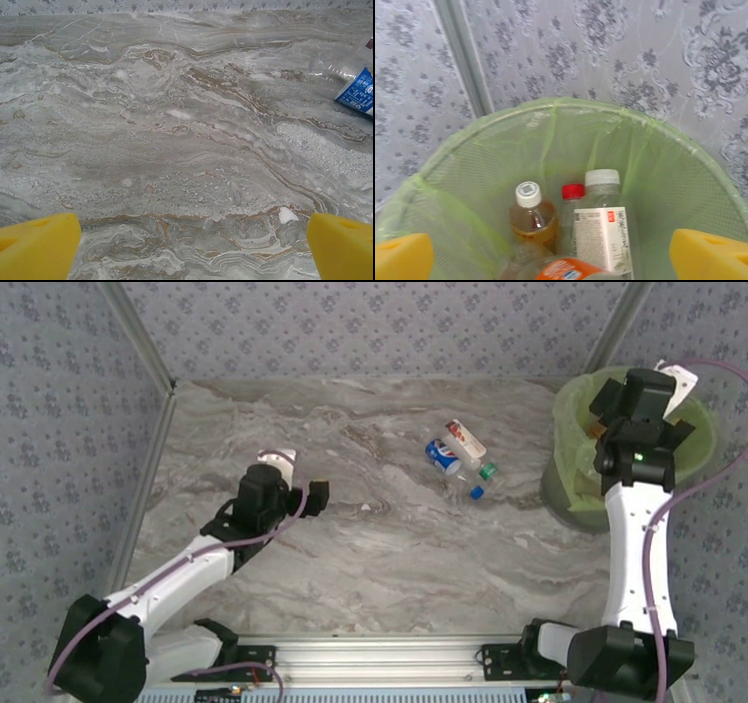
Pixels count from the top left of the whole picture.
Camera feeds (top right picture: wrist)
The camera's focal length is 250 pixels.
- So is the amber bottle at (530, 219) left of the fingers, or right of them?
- Left.
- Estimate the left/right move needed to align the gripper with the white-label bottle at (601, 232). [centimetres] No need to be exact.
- Right by 5 centimetres.
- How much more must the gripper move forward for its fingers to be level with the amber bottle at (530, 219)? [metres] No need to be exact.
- 0.17 metres.
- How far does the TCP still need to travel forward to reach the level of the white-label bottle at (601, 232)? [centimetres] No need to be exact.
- 12 centimetres.
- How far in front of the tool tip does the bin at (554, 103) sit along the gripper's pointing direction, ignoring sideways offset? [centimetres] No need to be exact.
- 18 centimetres.
